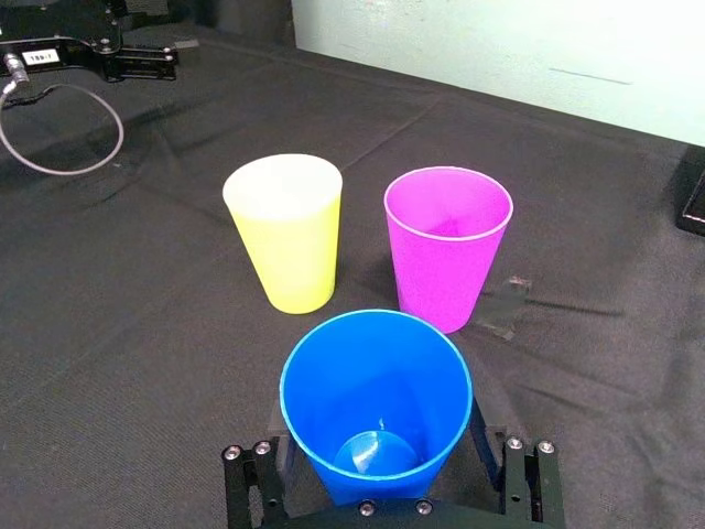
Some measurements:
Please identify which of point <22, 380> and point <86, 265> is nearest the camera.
point <22, 380>
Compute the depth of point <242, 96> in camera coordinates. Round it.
53 cm
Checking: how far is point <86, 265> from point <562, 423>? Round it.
33 cm
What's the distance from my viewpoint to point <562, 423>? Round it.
22 cm
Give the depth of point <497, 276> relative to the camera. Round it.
29 cm
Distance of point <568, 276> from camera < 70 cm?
yep
